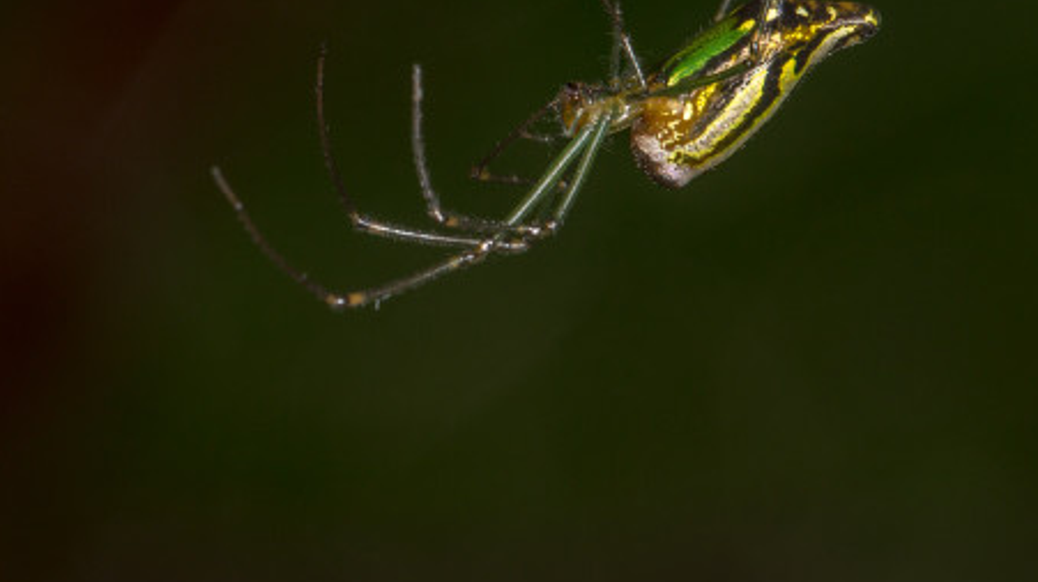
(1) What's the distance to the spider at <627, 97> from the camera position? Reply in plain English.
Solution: The camera is 56 mm from the spider at <627, 97>.
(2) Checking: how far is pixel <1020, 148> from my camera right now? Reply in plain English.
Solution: Depth: 65 mm.
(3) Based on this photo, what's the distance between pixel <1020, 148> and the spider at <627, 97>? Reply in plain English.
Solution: I'd say 17 mm.
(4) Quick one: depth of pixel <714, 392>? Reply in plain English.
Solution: It's 73 mm away.
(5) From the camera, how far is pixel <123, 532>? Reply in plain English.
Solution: About 72 mm from the camera.
